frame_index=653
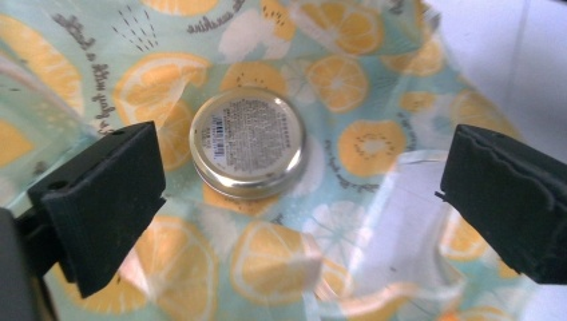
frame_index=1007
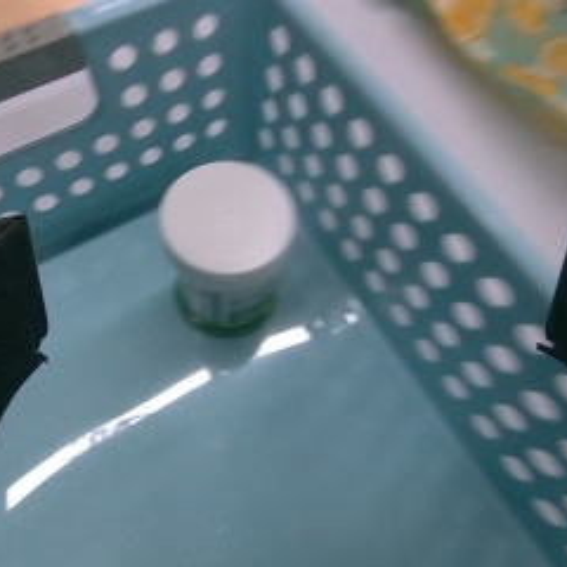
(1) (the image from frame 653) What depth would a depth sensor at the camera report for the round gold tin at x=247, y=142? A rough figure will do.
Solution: about 7 inches
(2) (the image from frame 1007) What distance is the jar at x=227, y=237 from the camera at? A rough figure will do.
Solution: about 6 inches
